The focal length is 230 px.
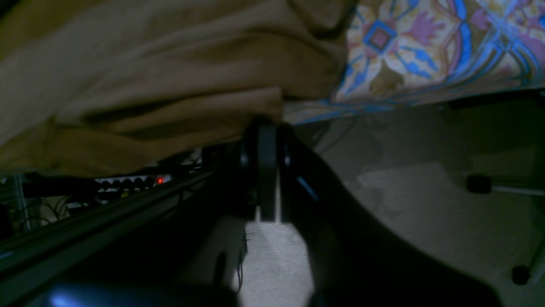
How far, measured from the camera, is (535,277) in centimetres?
89.0

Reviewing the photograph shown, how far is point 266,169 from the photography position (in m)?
0.091

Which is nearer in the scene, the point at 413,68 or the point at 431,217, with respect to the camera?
the point at 413,68

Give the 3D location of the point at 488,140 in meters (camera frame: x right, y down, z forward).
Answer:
(0.829, -0.052, 0.887)

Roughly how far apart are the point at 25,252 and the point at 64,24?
22.2cm

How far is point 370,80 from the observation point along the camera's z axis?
0.397ft

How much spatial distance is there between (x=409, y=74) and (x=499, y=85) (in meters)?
0.062

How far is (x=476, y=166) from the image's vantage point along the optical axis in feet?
2.944

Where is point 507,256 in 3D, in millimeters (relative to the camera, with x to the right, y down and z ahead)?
(937, 410, 910)

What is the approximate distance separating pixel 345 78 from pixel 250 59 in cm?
5.0

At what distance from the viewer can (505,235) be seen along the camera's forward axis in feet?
2.977

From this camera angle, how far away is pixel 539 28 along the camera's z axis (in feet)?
0.374

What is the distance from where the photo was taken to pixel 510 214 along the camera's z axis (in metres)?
0.902

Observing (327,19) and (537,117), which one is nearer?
(327,19)

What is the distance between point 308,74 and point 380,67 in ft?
0.123

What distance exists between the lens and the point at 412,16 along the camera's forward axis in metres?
0.118

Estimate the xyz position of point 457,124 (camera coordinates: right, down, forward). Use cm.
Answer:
(70.9, -11.2, 88.9)

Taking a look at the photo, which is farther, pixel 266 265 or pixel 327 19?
pixel 266 265

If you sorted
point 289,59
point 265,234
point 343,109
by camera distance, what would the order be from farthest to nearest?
point 265,234 > point 343,109 > point 289,59

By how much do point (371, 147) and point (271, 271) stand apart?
60.3 centimetres

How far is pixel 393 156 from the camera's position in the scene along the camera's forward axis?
911 millimetres

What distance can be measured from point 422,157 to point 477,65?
3.040 feet

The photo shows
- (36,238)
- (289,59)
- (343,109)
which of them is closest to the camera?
(289,59)
